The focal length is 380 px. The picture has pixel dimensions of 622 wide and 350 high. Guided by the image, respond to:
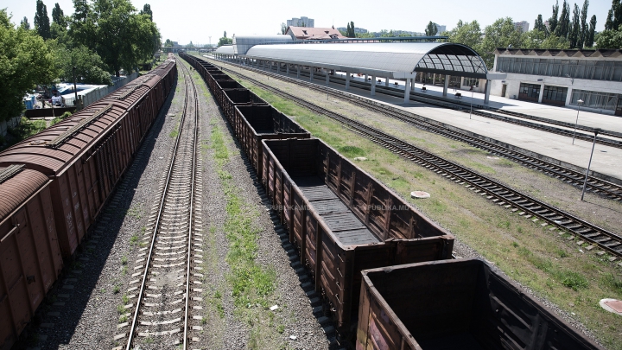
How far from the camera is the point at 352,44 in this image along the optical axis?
66.9 m

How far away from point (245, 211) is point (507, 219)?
1021cm

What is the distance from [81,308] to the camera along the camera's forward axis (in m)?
9.44

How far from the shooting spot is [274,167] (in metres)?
13.5

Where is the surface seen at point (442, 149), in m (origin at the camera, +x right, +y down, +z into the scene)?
(8.50, -1.62, 24.81)

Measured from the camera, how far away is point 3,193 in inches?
324

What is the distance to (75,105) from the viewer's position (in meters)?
37.8

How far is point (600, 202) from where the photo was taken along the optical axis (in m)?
16.8

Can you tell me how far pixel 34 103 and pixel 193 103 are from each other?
1808 cm

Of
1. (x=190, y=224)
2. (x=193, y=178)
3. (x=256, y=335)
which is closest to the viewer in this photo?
(x=256, y=335)

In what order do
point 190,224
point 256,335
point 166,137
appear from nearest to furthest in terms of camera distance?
point 256,335 < point 190,224 < point 166,137

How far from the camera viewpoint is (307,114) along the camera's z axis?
37.3 metres

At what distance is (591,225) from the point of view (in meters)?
13.9

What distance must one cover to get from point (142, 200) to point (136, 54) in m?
62.6

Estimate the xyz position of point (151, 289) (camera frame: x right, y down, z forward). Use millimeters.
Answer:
(-4230, 3049, 10211)

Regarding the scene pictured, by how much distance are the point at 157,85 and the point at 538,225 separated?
3197cm

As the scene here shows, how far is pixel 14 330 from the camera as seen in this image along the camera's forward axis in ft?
25.6

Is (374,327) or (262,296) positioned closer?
(374,327)

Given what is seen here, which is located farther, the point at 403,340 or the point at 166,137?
the point at 166,137

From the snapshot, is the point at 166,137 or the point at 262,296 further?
the point at 166,137

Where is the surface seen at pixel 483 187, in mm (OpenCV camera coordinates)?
(7966, 559, 17781)

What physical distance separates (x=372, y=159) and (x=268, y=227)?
34.1 feet

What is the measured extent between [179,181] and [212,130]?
11.9 m
